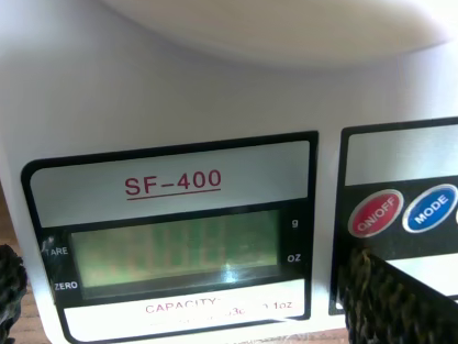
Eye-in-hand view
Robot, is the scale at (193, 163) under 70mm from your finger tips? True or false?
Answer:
True.
